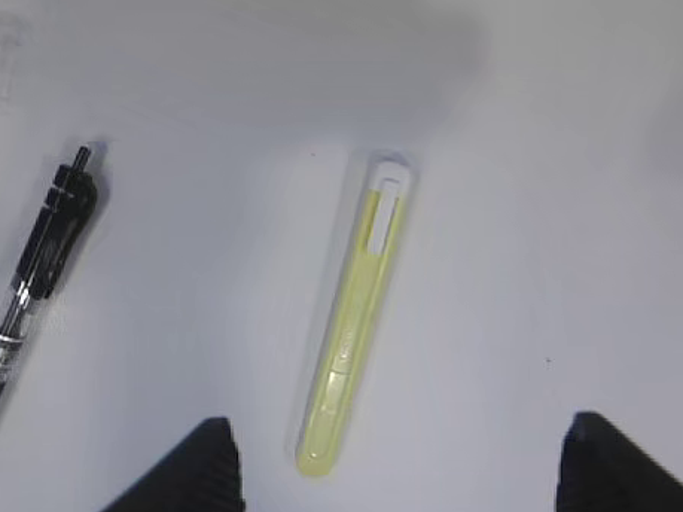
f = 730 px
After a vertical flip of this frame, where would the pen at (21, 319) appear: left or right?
Left
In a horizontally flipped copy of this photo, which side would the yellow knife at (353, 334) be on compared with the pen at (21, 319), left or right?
Left
